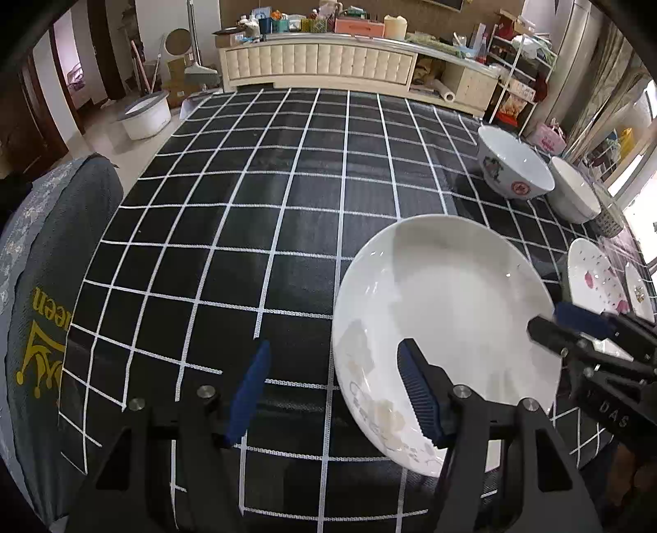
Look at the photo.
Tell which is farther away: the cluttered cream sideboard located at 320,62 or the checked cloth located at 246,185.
the cluttered cream sideboard

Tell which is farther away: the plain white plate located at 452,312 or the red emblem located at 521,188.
the red emblem

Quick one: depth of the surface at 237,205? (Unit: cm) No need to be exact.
21 centimeters

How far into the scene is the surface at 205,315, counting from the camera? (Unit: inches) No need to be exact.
6 inches

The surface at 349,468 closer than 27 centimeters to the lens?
yes

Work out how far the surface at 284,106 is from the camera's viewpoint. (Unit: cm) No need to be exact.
31 centimeters

